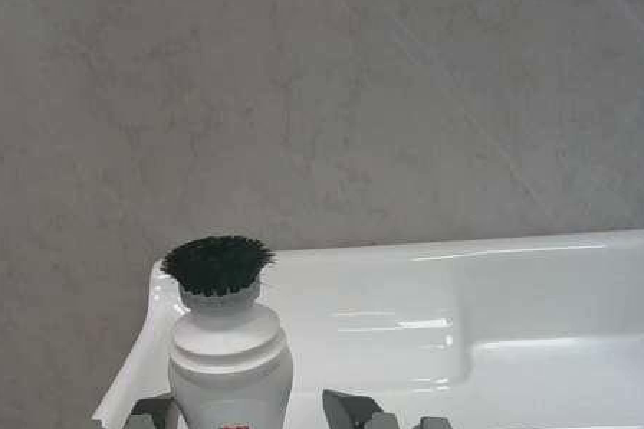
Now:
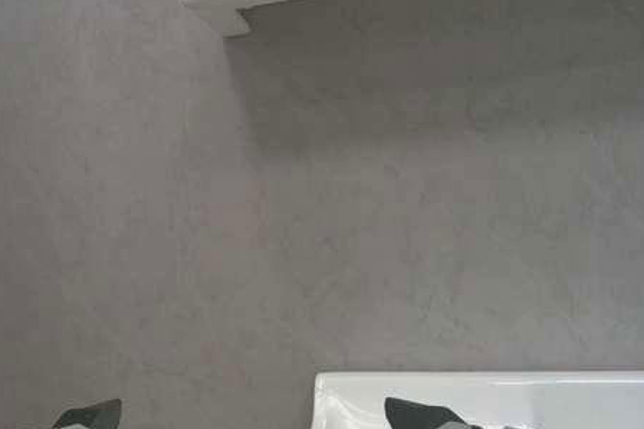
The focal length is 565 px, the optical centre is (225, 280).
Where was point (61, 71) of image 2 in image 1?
out of view
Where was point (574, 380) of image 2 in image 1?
[515, 250]
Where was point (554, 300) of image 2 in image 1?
[491, 132]
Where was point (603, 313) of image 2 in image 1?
[559, 149]
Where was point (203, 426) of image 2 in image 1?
[12, 344]
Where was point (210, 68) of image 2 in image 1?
out of view
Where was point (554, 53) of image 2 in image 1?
out of view
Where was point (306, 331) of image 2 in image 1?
[139, 199]
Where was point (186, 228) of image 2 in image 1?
out of view
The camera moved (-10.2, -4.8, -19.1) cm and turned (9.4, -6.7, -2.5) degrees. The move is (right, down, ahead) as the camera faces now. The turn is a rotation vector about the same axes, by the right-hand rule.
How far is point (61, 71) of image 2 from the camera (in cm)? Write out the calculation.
Same point in image 1: out of view, so can't triangulate
Depth by eye ≈ 61.3 cm
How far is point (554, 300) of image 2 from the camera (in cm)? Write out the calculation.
Same point in image 1: (491, 132)
Lens distortion: small
With the camera's turn undone = (491, 132) rotated by (-9.4, 6.7, 2.5) degrees = (572, 235)
Disparity in y = 235 - 300 = -65 px
Pixels from centre = 235 - 280 = -45 px
Depth = (focal length · move down - pixels from centre · move ahead) / disparity = (565 · (-4.8) - (-45) · (-19.1)) / (-65) = (-2712 - 859.5) / (-65) = -3571.5 / (-65) = 54.9 cm
